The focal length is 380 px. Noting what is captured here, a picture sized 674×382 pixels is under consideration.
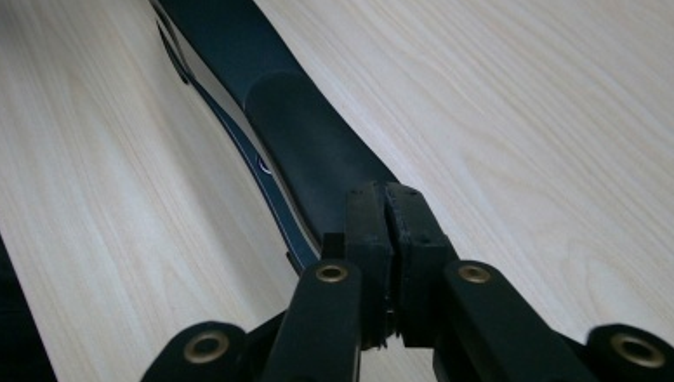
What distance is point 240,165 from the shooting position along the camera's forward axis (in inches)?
8.78

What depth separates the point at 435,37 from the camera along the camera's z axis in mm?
261

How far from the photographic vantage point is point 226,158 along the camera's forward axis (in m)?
0.225

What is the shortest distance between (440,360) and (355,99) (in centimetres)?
19.1

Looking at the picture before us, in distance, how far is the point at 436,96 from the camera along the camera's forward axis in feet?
0.797

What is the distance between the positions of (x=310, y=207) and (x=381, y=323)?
2.10 inches

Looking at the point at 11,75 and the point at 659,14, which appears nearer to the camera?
the point at 11,75

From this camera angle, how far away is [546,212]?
215 millimetres

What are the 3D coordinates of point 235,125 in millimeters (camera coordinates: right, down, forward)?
(-58, -37, 216)

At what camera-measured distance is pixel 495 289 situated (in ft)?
0.219

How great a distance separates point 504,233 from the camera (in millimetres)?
210

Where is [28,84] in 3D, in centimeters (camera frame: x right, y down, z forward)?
(-19.5, -6.8, 24.2)

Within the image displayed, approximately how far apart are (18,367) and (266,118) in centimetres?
17.8

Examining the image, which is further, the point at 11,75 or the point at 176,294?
the point at 11,75

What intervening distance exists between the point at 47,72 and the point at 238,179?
0.489 ft

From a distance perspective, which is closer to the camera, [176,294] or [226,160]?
[176,294]

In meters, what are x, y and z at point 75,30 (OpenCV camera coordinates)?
(-0.177, -0.109, 0.258)

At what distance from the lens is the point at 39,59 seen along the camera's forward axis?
0.249 m

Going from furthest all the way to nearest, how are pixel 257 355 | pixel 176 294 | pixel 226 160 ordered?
pixel 226 160 → pixel 176 294 → pixel 257 355

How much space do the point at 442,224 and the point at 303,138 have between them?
11.0cm

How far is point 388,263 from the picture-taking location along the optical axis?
7.7 cm

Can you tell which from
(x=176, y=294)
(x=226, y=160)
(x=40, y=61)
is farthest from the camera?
(x=40, y=61)

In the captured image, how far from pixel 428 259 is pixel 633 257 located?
19.9 cm
